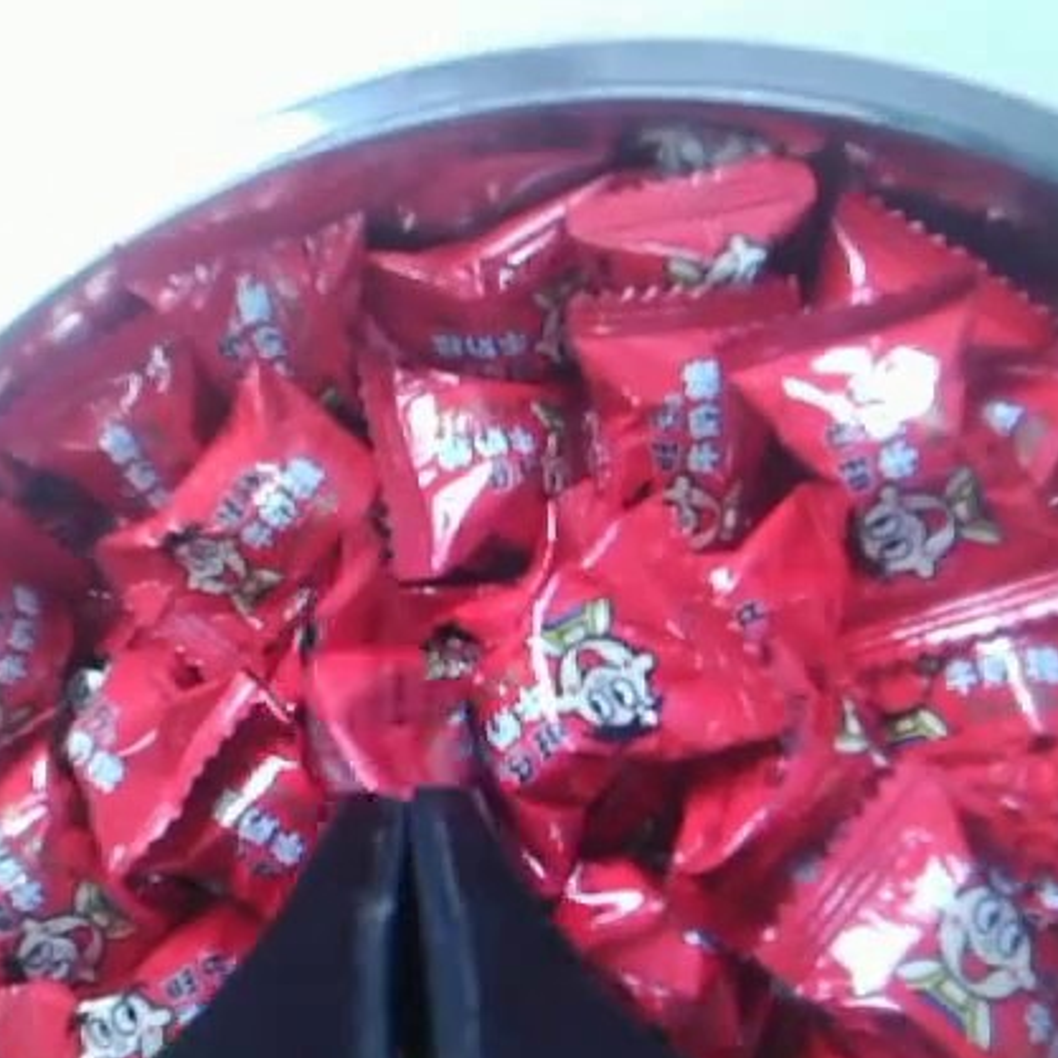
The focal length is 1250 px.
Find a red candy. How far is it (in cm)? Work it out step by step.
Pixel: (704, 229)
Edge pixels: (581, 257), (809, 207)
Apparent span = sqrt((809 - 581)^2 + (257 - 207)^2) = 233 px
Actual span: about 2.8 cm
Distance = focal length * actual span / apparent span = 1250 * 2.8 / 233 = 15.0 cm
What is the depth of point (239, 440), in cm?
15.9
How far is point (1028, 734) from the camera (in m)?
0.145
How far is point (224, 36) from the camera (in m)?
0.212
